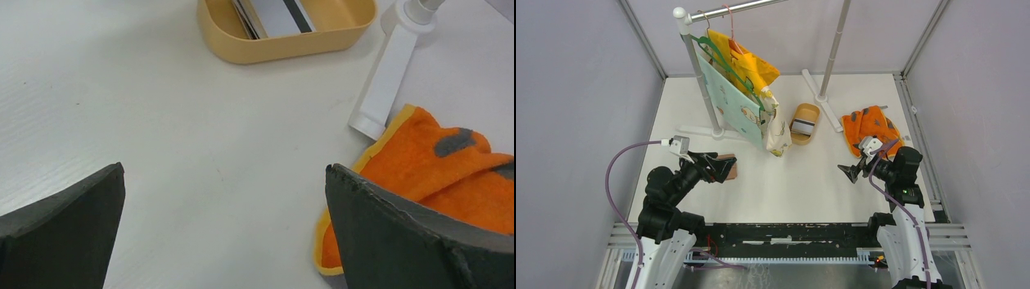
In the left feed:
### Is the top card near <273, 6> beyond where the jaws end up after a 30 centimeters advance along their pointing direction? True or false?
False

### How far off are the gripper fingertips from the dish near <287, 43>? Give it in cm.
Roughly 23.0 centimeters

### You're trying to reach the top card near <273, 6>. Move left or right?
Right

